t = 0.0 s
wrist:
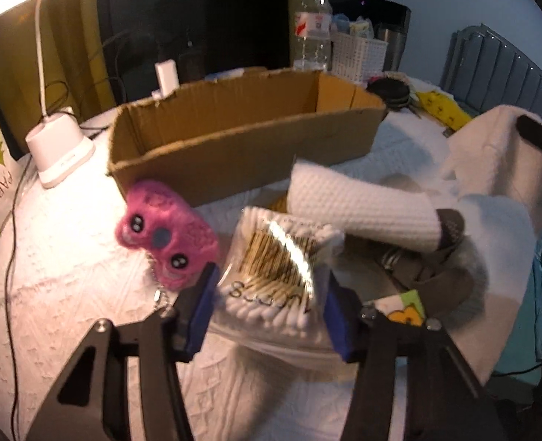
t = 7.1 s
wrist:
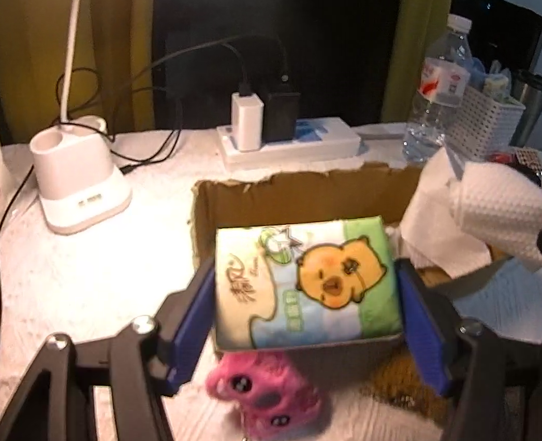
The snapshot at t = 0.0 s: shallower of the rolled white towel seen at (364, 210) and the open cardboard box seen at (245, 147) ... The rolled white towel.
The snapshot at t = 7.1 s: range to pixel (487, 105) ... 15.4in.
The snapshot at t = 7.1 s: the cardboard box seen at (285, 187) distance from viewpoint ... 10.6in.
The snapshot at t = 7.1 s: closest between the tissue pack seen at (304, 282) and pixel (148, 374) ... Pixel (148, 374).
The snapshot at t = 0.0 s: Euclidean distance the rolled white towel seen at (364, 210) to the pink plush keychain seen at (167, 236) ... 4.7in.
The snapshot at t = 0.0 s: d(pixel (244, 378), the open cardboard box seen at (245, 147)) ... 6.0in.
